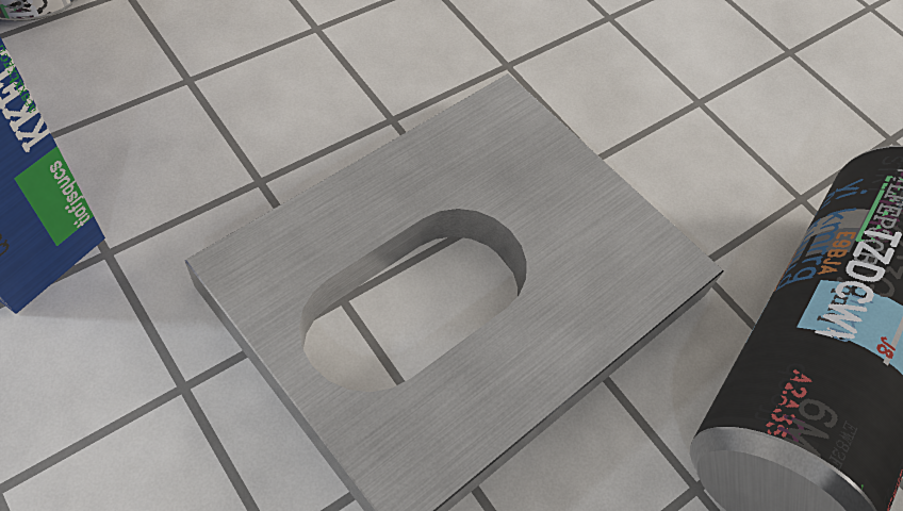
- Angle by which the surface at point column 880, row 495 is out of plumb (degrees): 49°
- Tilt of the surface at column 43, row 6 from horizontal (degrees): 90°
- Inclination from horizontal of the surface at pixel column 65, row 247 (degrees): 90°
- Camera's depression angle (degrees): 59°
